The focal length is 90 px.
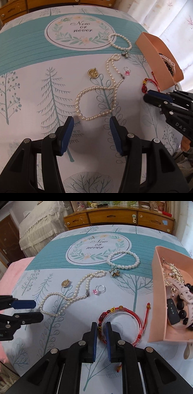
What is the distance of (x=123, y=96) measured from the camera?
164mm

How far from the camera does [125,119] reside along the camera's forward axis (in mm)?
152

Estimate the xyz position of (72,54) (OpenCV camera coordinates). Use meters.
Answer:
(-0.047, -0.084, 0.164)

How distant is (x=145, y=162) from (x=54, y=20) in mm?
454

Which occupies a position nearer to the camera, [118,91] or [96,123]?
[96,123]

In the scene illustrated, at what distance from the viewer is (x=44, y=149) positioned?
0.056 metres

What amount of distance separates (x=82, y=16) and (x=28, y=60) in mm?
240

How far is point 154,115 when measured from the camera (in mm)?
172

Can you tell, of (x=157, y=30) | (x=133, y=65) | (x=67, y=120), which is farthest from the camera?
(x=157, y=30)

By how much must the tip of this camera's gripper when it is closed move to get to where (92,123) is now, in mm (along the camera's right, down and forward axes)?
(0, 12, 5)

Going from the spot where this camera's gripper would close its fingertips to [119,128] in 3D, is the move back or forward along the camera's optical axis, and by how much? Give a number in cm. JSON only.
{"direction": "back", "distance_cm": 4.0}

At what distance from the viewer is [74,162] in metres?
0.112

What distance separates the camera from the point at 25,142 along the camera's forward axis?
57 millimetres

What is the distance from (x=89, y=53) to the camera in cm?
17.4

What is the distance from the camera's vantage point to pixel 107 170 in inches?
4.65

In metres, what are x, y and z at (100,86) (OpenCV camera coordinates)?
(0.006, -0.017, 0.157)

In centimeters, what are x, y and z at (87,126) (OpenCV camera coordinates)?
(-1.4, 4.6, 13.4)

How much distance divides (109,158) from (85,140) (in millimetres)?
54

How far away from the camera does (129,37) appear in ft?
0.770

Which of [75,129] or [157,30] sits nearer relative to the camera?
[75,129]

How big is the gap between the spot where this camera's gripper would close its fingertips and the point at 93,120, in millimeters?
10

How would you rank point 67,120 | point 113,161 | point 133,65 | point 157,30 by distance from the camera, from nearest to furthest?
point 67,120 → point 113,161 → point 133,65 → point 157,30

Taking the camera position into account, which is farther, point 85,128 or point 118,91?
point 118,91

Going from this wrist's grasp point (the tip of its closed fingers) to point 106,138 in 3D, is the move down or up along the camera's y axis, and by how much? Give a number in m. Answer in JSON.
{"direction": "down", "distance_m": 0.038}

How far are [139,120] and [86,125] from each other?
102 millimetres

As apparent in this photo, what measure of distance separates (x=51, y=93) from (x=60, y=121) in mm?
47

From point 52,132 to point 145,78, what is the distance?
0.218 m
